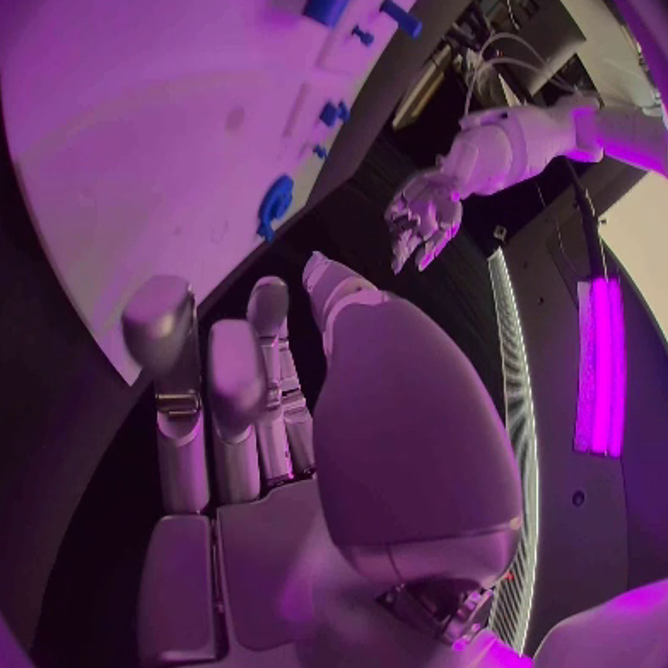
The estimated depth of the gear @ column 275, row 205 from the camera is 29 cm.
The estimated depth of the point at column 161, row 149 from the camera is 9 cm.
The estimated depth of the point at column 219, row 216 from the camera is 20 cm.
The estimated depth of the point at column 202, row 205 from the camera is 17 cm.
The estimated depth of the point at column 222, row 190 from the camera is 18 cm.
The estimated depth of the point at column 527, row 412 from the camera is 130 cm.
